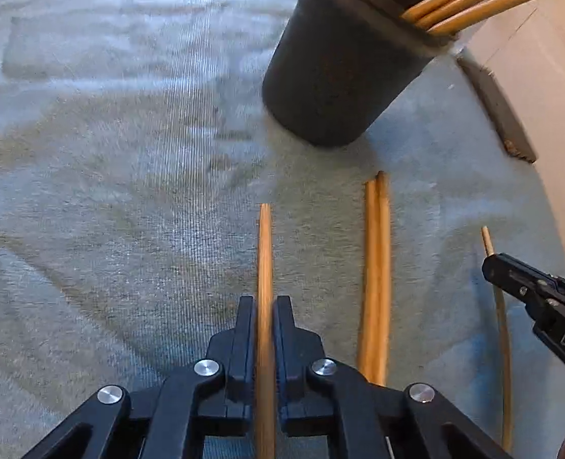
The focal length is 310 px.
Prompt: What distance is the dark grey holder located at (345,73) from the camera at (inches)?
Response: around 5.2 inches

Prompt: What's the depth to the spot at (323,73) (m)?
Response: around 0.138 metres

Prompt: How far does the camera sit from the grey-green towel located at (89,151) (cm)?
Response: around 13.4 centimetres

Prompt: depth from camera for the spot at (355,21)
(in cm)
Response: around 10.6 centimetres

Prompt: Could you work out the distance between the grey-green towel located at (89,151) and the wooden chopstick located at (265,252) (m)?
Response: around 0.103 metres

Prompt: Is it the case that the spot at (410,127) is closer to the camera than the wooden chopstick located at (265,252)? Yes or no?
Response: no

